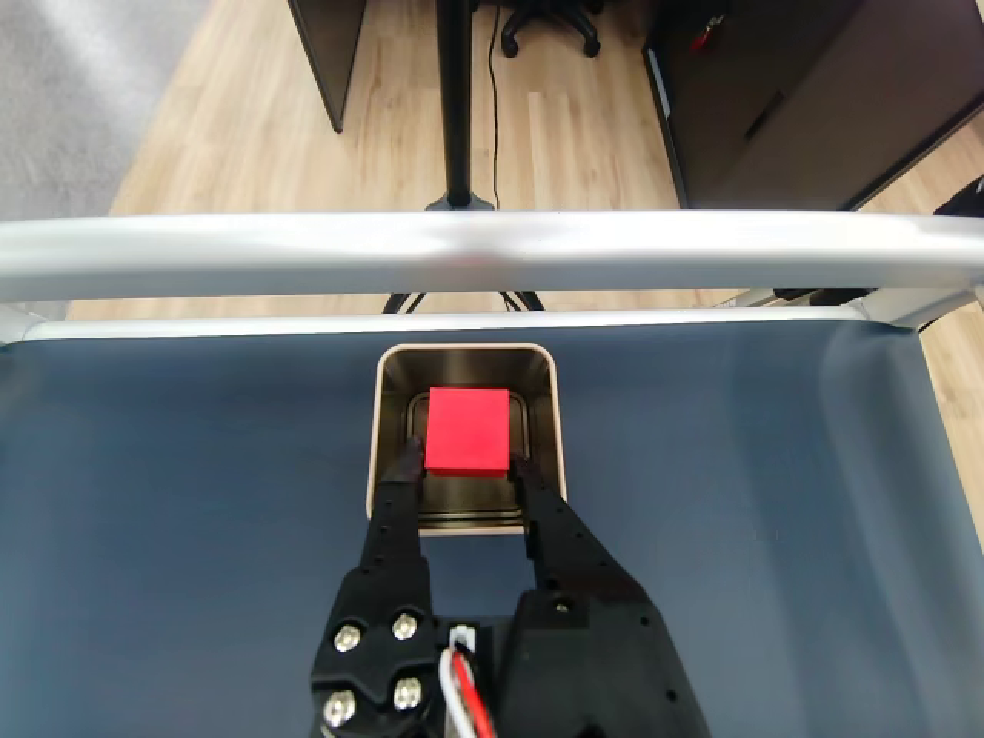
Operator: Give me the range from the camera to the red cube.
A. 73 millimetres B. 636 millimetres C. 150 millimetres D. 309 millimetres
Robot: C
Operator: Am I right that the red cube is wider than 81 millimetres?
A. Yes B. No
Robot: B
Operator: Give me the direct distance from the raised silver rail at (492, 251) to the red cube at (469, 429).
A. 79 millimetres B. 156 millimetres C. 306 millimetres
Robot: A
